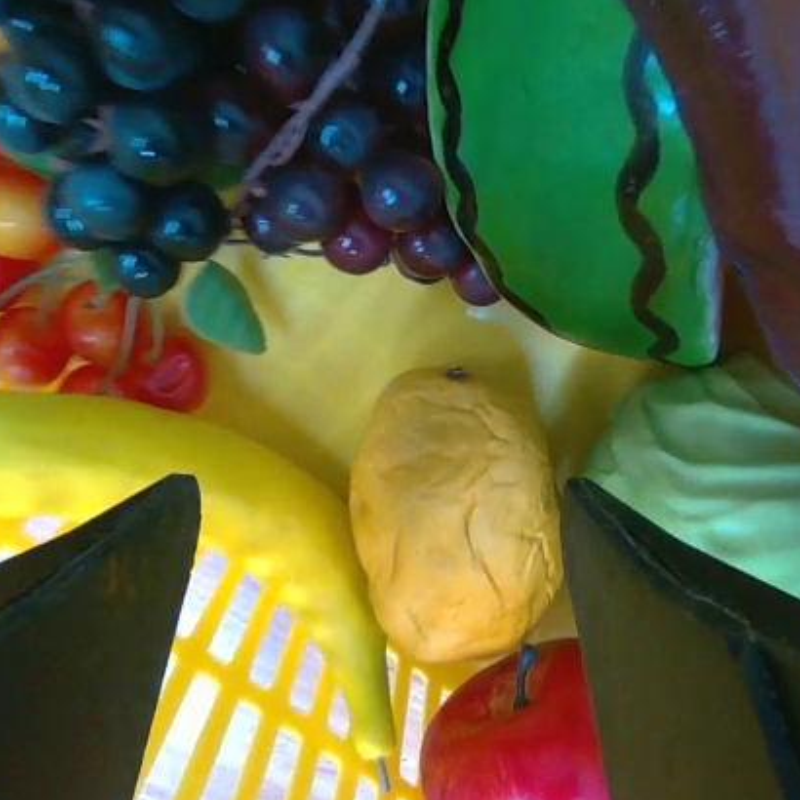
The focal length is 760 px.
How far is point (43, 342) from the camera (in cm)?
21.6
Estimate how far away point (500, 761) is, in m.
0.195
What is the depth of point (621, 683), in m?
0.109
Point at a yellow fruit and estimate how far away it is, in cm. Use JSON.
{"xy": [455, 510], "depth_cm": 19.6}
